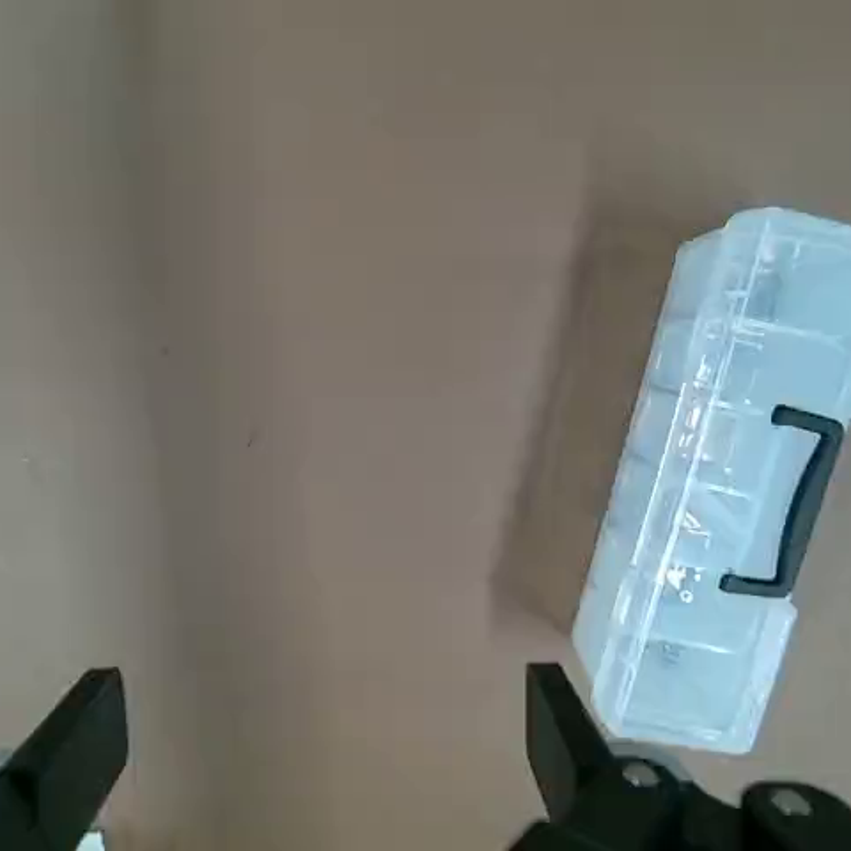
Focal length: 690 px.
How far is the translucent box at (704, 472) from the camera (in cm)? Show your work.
Physical size ≈ 14.2 cm
Edge pixels: (623, 448), (820, 507)
Size in pixels = √((820 − 623)² + (507 − 448)²) = 206 px
Distance from the camera = focal length × physical size ÷ size in pixels = 690 × 14.2 ÷ 206 = 47.6 cm
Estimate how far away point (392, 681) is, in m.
0.599
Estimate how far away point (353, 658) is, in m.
0.598
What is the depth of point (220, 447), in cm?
57.4
